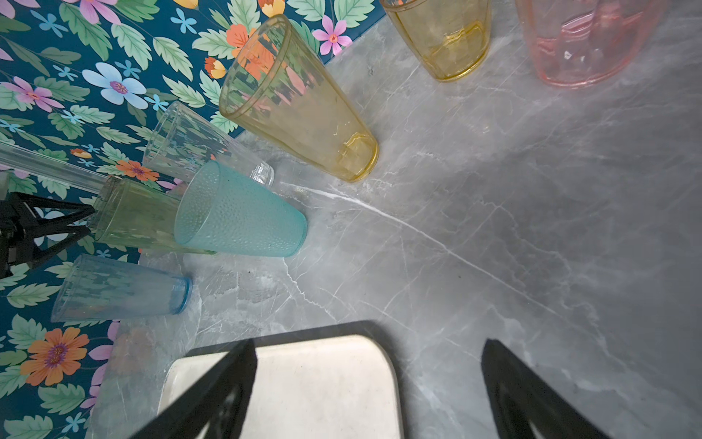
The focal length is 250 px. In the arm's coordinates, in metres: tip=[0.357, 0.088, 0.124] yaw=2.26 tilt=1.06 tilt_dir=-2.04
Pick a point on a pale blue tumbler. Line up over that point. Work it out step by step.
Pale blue tumbler: at (232, 217)
Where the gripper would land: (454, 347)
Error right in the picture ≈ -0.151 m
Error up in the picture ≈ 0.100 m
Picture right, in the arm's axes = (cos(yaw), sin(yaw)) = (cos(2.26), sin(2.26)) = (-0.636, 0.772)
Picture up, in the arm's axes = (-sin(yaw), cos(yaw)) = (-0.772, -0.636)
Move = error right * picture right + error up * picture up = -0.151 * (-0.636, 0.772) + 0.100 * (-0.772, -0.636) = (0.019, -0.180) m
New position = tip + move = (0.357, 0.088) + (0.019, -0.180) = (0.376, -0.092) m
Distance to move = sqrt(0.019^2 + (-0.180)^2) = 0.181 m
Lined up already (within 0.02 m)? 0.181 >= 0.02, so no
